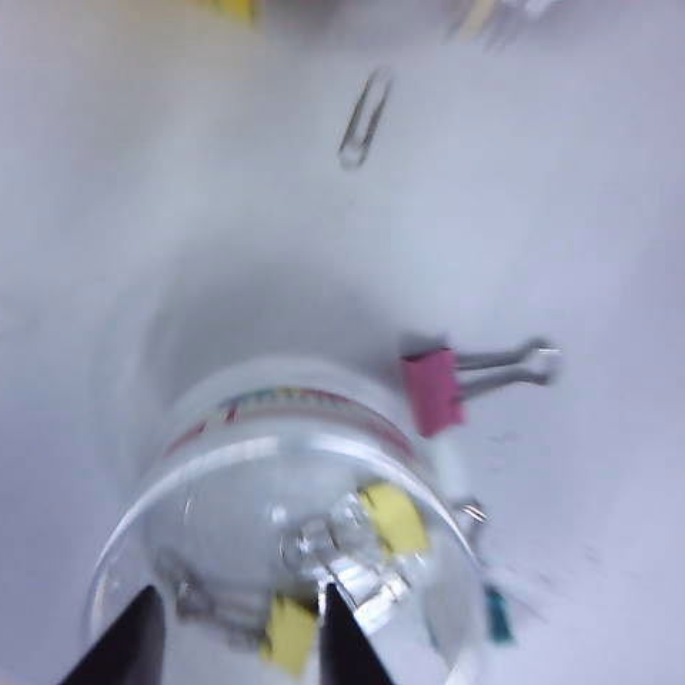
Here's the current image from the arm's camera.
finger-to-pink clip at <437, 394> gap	123 mm
